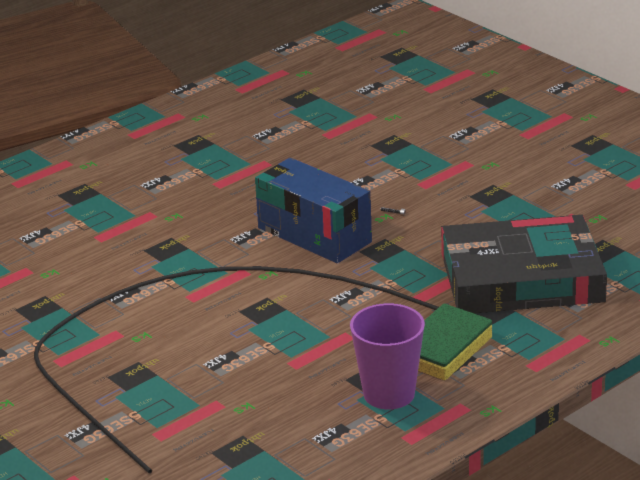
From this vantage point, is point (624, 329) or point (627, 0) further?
point (627, 0)

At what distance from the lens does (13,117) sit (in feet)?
10.28

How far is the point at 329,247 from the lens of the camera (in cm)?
237.8

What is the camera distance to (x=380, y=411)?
2.12 metres

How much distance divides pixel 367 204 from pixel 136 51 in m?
1.05

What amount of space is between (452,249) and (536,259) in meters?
0.10

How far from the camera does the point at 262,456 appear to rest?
6.769 ft

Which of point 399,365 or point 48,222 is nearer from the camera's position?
point 399,365

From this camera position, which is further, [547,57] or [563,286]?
[547,57]

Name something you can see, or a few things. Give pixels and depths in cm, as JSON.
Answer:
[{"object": "sponge", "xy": [451, 340], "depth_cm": 218.9}]

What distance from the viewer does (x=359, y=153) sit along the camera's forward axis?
2616 millimetres

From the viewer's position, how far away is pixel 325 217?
2.36m

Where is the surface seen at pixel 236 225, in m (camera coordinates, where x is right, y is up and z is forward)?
(-0.106, 0.018, 2.469)

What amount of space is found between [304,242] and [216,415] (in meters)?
0.35

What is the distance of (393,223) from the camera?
245.8cm

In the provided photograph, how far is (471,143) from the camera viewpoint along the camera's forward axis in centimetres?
262.7

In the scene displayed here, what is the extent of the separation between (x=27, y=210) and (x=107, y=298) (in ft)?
0.83

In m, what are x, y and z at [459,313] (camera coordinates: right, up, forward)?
(0.161, -0.085, 2.234)
